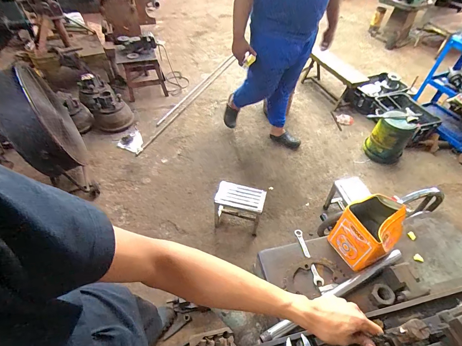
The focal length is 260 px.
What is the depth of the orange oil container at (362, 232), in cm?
64.3
